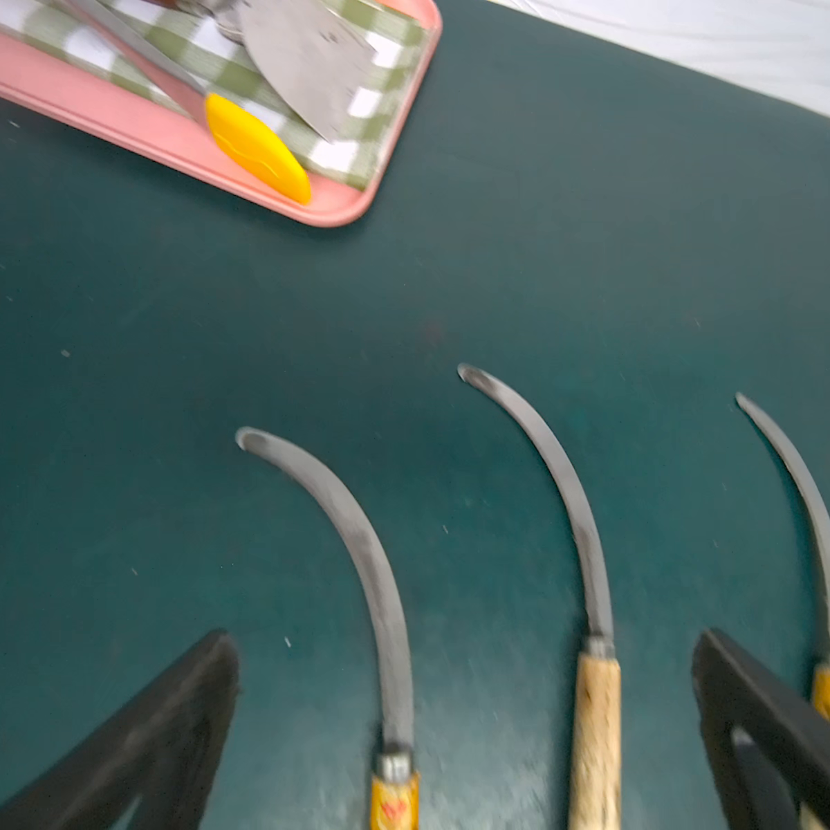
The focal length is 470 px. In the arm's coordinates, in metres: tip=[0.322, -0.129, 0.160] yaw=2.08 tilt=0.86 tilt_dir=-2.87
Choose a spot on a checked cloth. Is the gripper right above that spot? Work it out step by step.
Checked cloth: pixel (367, 122)
Spot straight below the gripper: (387, 624)
Offset right in the image ≈ -0.029 m
Offset up in the image ≈ 0.283 m
Image right, in the arm's axes = (cos(yaw), sin(yaw)) = (cos(2.08), sin(2.08)) = (-0.487, 0.873)
Image up, in the arm's axes = (-sin(yaw), cos(yaw)) = (-0.873, -0.487)
Move = offset right · image right + offset up · image up = -0.029 · (-0.487, 0.873) + 0.283 · (-0.873, -0.487) = (-0.233, -0.163) m
Goal = tip + move = (0.322, -0.129) + (-0.233, -0.163) = (0.089, -0.292) m
Length of the move = √((-0.233)² + (-0.163)²) = 0.284 m
Lined up (within 0.02 m)? 0.284 ≥ 0.02, so no
